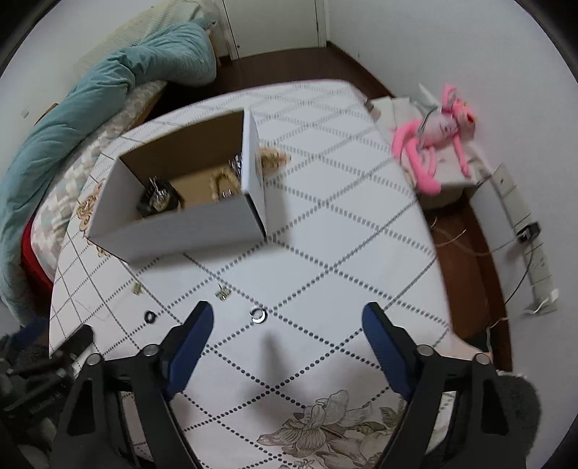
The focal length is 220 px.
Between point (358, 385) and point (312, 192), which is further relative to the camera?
point (312, 192)

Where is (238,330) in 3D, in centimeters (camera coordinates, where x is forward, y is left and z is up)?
(17.7, 4.2, -7.2)

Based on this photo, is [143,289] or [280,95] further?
[280,95]

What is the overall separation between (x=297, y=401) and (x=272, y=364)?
0.038 metres

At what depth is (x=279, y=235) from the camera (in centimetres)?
21.0

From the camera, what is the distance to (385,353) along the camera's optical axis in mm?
79

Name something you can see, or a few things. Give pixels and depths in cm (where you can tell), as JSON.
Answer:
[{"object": "pink plush toy", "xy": [433, 133], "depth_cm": 51.9}, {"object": "white cardboard box", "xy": [180, 231], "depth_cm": 17.3}, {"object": "power strip", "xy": [527, 231]}, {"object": "black watch", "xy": [158, 198], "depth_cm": 24.6}, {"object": "patterned table", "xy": [343, 235], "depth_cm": 20.2}, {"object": "bead bracelet", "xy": [222, 182]}]

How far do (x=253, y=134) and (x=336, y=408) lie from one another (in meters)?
0.256

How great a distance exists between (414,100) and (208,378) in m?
0.967

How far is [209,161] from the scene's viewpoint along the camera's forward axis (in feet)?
0.819

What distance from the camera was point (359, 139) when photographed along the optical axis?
253 mm

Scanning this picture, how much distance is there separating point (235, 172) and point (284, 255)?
0.115 m

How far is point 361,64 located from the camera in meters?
1.083

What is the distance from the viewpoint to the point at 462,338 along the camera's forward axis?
0.494 m

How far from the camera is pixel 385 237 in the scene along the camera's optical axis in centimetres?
19.5

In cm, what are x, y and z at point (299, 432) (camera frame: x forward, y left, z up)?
(13.4, -1.0, -15.3)

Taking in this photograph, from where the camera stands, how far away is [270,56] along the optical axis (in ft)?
4.835

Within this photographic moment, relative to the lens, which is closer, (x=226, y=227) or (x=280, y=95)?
(x=226, y=227)
